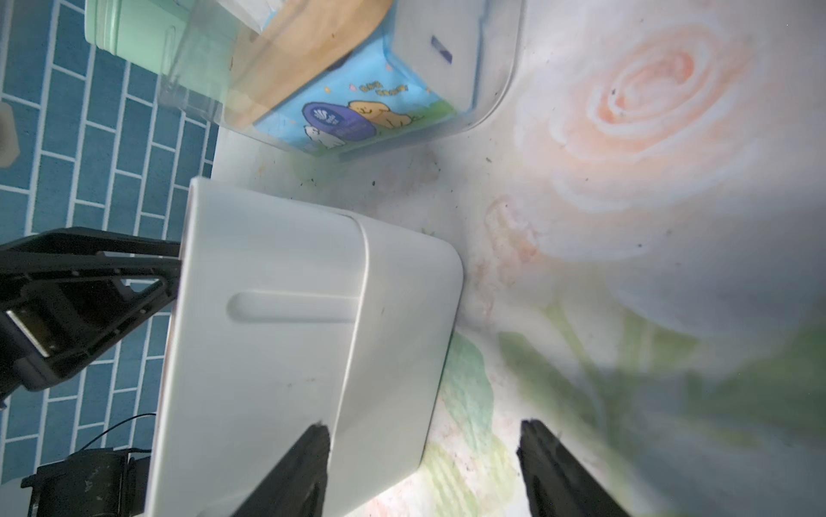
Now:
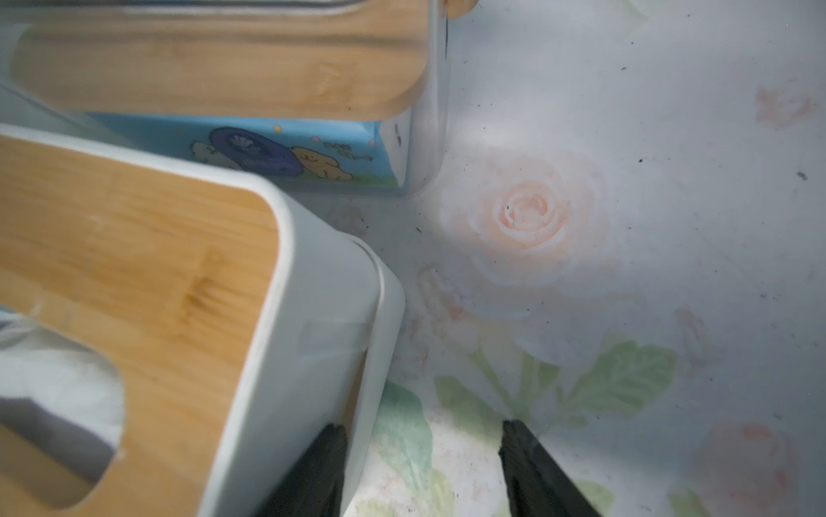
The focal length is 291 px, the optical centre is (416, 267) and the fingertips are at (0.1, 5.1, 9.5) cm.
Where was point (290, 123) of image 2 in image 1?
[326, 78]
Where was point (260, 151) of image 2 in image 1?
[337, 119]
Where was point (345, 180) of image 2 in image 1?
[409, 123]
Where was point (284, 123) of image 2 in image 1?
[327, 81]
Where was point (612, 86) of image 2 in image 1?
out of view
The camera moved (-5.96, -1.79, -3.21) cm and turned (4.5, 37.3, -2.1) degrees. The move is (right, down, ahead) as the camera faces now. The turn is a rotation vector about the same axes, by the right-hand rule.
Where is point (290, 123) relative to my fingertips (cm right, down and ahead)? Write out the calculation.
In image 1: (326, 78)
Lens distortion: small
Corrected for the turn = (326, 78) rotated by (-4.5, -37.3, 2.1) degrees = (43, 1)
Parallax in x = 43 - 290 = -247 px
Pixels from centre = 43 - 416 = -373 px
Depth = (focal length * move right - pixels from centre * move ahead) / parallax = (291 * (-5.96) - (-373) * (-3.21)) / (-247) = (-1734.36 - 1197.33) / (-247) = -2931.69 / (-247) = 11.9 cm
Right of the camera ~ -5.2 cm
Down from the camera ~ -5.5 cm
Offset = (right, down, depth) - fingertips = (-5.2, -5.5, 11.9) - (0.1, 5.1, 9.5) = (-5.3, -10.6, 2.4) cm
Between the fingers? no
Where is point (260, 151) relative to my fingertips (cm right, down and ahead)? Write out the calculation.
In image 1: (337, 119)
Lens distortion: small
Corrected for the turn = (337, 119) rotated by (-4.5, -37.3, 2.1) degrees = (62, 67)
Parallax in x = 62 - 260 = -198 px
Pixels from centre = 62 - 416 = -354 px
Depth = (focal length * move right - pixels from centre * move ahead) / parallax = (291 * (-5.96) - (-354) * (-3.21)) / (-198) = (-1734.36 - 1136.34) / (-198) = -2870.7 / (-198) = 14.5 cm
Right of the camera ~ -7.8 cm
Down from the camera ~ -5.4 cm
Offset = (right, down, depth) - fingertips = (-7.8, -5.4, 14.5) - (0.1, 5.1, 9.5) = (-7.9, -10.5, 5.0) cm
Between the fingers? no
